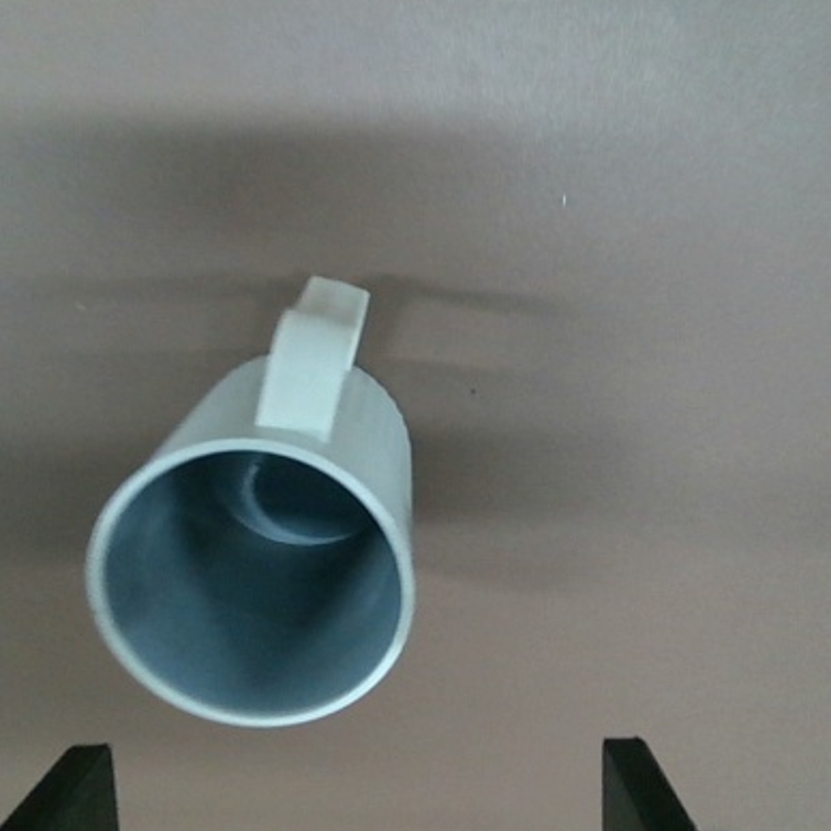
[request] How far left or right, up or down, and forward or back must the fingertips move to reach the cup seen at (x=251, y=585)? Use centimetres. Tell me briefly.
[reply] Roughly 4.3 centimeters to the left, 0.2 centimeters up and 11.2 centimeters forward.
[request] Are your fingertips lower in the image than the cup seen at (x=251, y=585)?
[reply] Yes.
